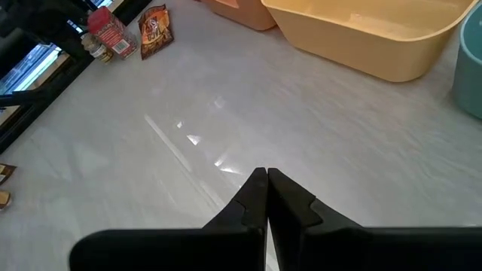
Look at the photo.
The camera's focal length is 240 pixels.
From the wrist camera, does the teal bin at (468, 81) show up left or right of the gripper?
right
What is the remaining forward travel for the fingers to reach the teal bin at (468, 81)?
9.5 centimeters
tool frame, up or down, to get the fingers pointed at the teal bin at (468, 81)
up
